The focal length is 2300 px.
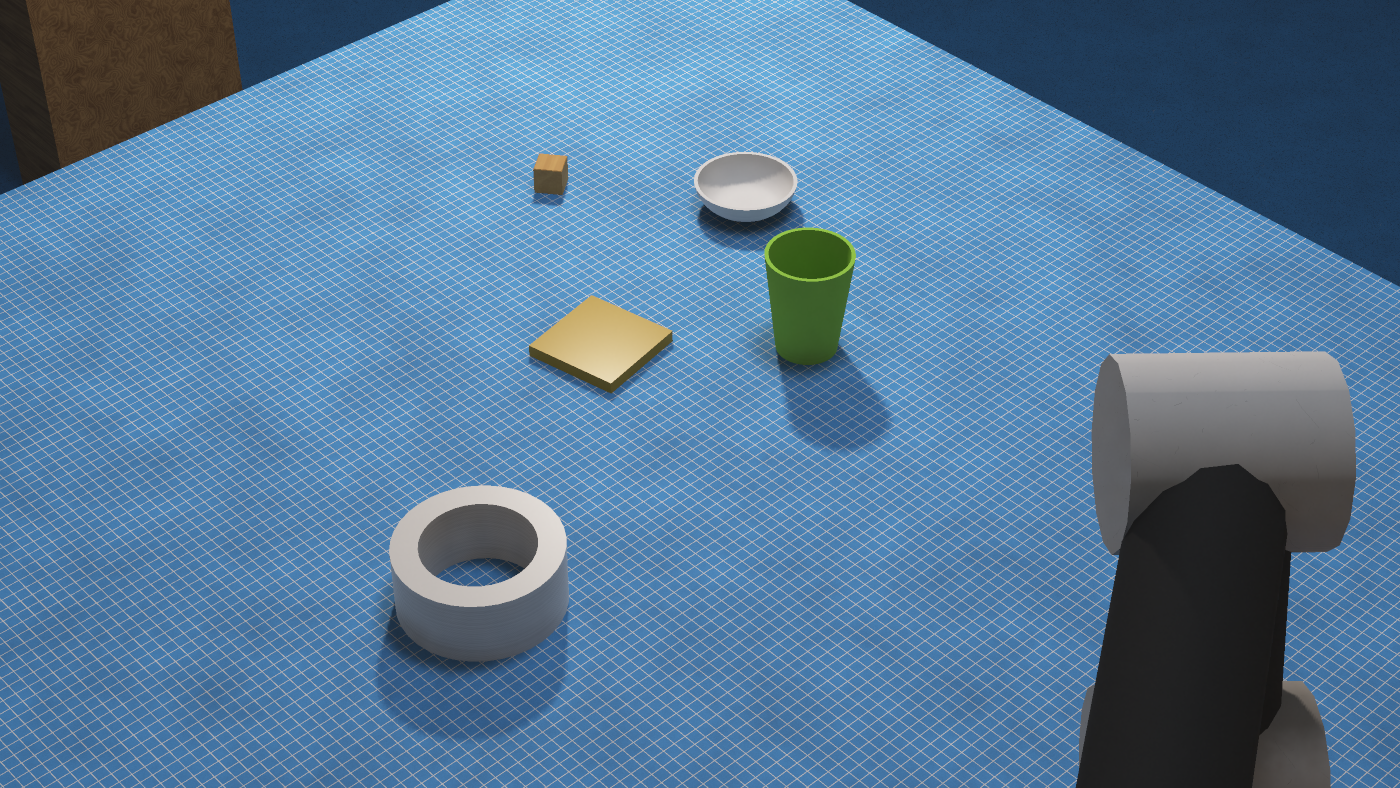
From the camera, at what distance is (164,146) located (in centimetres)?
188.7

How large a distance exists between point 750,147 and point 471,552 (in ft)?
1.724

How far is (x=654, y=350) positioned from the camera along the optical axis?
167.1cm

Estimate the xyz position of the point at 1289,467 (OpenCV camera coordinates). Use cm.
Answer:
(27.7, 3.5, 108.1)

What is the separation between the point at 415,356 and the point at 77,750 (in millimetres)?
415

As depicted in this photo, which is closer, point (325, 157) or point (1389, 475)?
point (1389, 475)

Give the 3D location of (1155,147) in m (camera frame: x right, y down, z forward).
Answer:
(0.605, -0.327, 3.051)

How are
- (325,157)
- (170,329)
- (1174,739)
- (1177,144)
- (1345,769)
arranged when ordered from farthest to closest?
(1177,144) > (325,157) > (170,329) > (1345,769) > (1174,739)

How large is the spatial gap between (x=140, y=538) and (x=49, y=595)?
0.072m

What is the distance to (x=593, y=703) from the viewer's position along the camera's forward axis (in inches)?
55.57

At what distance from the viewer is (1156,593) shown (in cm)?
104.8

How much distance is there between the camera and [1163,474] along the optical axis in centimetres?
108.0

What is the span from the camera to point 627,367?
165.0cm

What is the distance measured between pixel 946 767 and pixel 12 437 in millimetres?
695

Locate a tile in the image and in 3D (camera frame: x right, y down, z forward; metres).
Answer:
(601,343), at (-0.072, -0.037, 1.671)

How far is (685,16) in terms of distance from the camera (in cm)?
205.0

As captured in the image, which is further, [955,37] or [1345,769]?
[955,37]

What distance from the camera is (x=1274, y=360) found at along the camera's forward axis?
1110 mm
